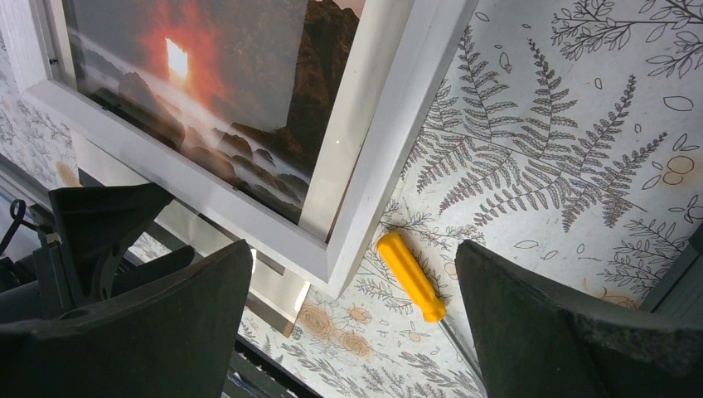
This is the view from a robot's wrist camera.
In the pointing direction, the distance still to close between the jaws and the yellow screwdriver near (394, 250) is 4 cm.
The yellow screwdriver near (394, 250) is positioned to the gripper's right.
